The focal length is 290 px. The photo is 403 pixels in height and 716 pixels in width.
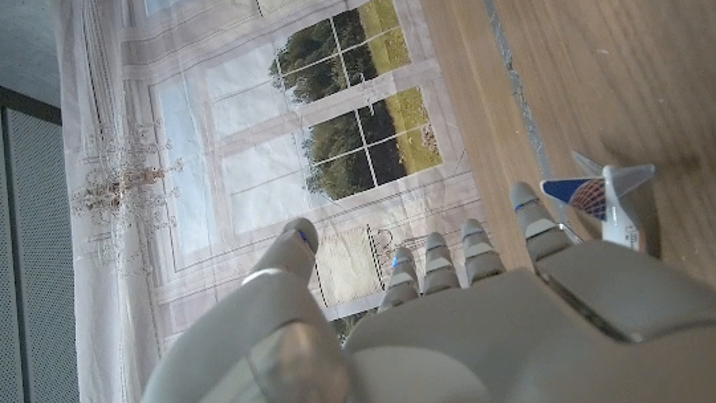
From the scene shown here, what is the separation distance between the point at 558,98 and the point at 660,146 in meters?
0.084

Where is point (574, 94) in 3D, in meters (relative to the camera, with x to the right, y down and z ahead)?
(0.140, -0.063, 0.186)

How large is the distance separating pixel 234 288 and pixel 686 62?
2.005ft

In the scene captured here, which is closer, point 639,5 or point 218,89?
point 639,5

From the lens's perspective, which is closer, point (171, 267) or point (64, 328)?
point (171, 267)

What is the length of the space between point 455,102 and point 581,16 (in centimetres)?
34.8

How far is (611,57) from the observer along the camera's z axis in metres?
0.149

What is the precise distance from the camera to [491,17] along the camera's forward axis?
0.926 feet

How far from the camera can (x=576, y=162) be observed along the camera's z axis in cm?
20.1

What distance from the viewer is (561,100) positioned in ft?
0.660

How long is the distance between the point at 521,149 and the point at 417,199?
24.9 centimetres

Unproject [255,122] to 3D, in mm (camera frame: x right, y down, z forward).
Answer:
(-205, -144, 621)

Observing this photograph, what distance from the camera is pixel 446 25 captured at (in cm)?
44.3

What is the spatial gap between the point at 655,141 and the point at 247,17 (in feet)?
2.437

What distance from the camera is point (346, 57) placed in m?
0.605

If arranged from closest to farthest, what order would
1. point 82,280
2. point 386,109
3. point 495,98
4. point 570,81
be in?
point 570,81 → point 495,98 → point 386,109 → point 82,280

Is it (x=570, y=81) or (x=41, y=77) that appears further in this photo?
(x=41, y=77)

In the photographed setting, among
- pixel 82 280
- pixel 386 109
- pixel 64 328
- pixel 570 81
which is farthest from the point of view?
pixel 64 328

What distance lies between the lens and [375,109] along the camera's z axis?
0.571 metres

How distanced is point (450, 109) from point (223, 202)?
0.466 meters

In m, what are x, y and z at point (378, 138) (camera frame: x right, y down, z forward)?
(0.041, -0.107, 0.560)

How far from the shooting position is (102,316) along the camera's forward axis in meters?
0.619

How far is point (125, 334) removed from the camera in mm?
589
